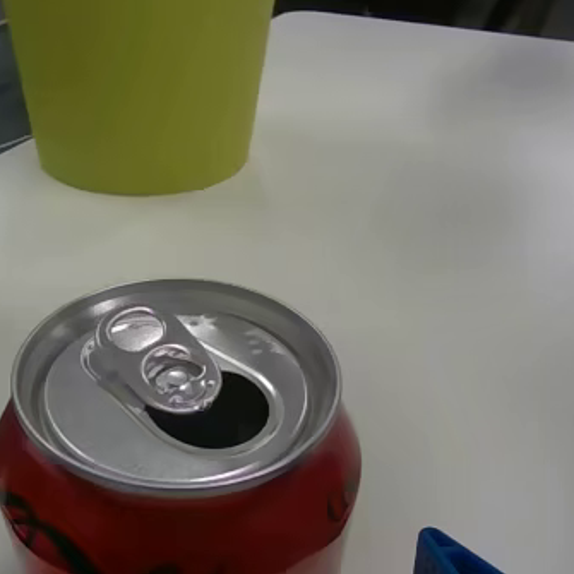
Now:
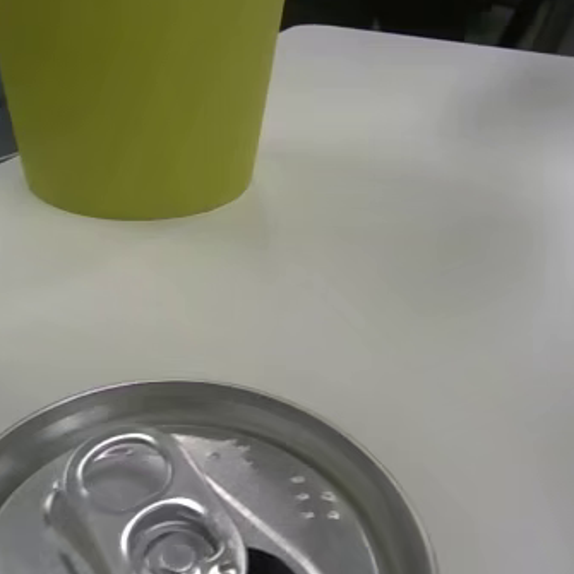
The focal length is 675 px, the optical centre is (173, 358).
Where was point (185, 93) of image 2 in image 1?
[188, 75]
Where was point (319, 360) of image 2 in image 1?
[312, 312]
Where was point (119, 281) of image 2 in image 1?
[130, 248]
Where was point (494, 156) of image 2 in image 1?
[474, 132]
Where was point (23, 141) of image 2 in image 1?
[37, 122]
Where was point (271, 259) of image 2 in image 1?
[268, 227]
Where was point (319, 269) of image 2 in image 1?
[312, 235]
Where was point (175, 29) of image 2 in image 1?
[178, 17]
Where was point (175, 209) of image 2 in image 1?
[179, 184]
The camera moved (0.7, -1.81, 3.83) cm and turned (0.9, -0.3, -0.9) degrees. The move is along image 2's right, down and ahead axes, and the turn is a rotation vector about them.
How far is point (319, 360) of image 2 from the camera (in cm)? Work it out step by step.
In image 1: (312, 312)
Lens distortion: small
Without the rotation = (312, 312) rotated by (-0.9, 0.3, 0.9) degrees = (316, 325)
Parallax in y = 325 - 360 = -35 px
Pixels from centre = 325 - 358 = -33 px
Depth = (focal length * move down - pixels from centre * move ahead) / parallax = (675 * (-1.81) - (-33) * 3.83) / (-35) = (-1221.75 - (-126.39)) / (-35) = -1095.36 / (-35) = 31.3 cm
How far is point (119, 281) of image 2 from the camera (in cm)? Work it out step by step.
In image 1: (130, 248)
Lens distortion: small
Without the rotation = (130, 248) rotated by (-0.9, 0.3, 0.9) degrees = (135, 258)
Parallax in y = 258 - 281 = -23 px
Pixels from centre = 258 - 358 = -100 px
Depth = (focal length * move down - pixels from centre * move ahead) / parallax = (675 * (-1.81) - (-100) * 3.83) / (-23) = (-1221.75 - (-383)) / (-23) = -838.75 / (-23) = 36.5 cm
